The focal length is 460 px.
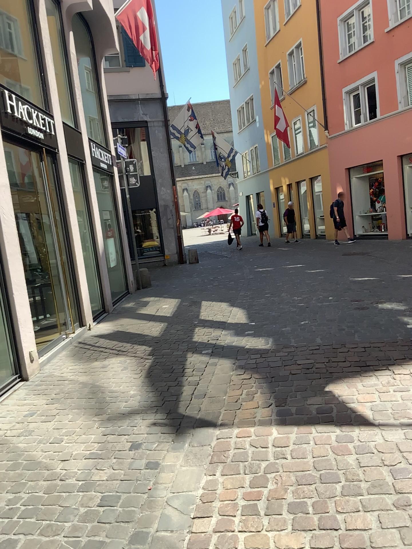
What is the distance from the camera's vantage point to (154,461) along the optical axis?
8.42ft

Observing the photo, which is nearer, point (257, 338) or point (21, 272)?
point (21, 272)

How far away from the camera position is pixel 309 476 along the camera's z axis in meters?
2.22

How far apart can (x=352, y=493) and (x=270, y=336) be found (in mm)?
2698

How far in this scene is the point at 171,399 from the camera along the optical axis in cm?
344

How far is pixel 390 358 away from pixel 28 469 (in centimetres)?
270

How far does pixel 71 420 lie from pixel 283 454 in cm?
156

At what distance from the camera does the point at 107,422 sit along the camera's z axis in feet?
10.3

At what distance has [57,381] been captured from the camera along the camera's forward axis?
4.08 metres

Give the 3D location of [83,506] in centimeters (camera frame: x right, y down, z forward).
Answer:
(-59, 112, 221)

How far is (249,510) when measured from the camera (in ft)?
6.72

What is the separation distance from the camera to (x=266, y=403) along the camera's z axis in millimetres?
3117

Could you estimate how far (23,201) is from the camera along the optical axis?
15.9 feet

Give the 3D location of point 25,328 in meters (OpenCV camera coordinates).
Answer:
(-1.69, 0.51, 4.27)

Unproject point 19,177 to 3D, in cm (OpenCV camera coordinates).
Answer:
(-197, -100, 481)

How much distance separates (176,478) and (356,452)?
3.09 feet

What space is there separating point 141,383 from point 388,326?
7.95 feet

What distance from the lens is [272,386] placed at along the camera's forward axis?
340 cm

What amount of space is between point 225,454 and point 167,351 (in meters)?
2.17
